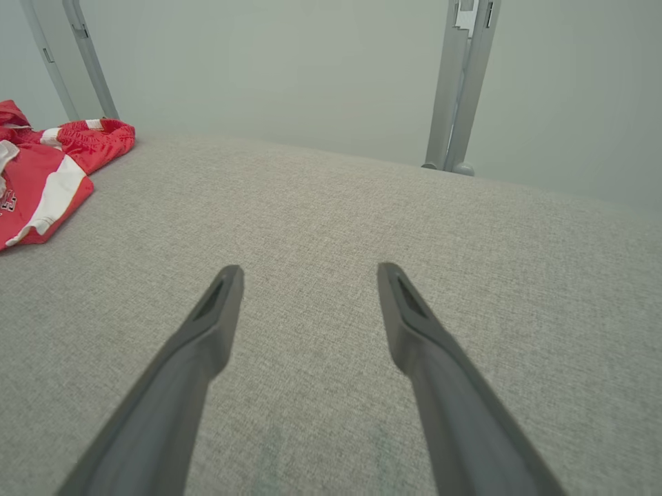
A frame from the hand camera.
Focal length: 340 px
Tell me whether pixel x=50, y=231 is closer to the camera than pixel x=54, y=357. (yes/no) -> no
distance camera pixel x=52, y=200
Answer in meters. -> 0.298
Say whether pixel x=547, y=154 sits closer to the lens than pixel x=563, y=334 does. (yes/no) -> no
